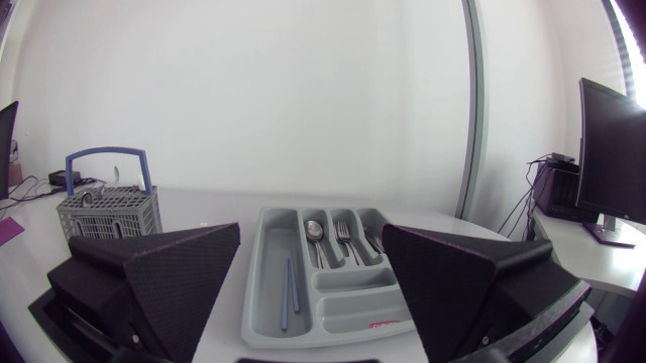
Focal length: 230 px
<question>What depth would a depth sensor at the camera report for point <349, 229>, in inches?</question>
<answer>20</answer>
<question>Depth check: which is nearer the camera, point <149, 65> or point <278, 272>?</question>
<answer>point <278, 272></answer>
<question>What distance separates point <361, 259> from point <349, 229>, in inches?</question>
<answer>5</answer>
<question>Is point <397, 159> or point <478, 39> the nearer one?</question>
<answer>point <478, 39></answer>
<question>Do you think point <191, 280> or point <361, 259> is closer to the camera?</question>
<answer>point <191, 280></answer>
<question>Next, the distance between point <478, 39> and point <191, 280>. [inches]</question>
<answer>32</answer>
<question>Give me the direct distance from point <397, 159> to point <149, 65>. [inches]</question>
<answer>41</answer>
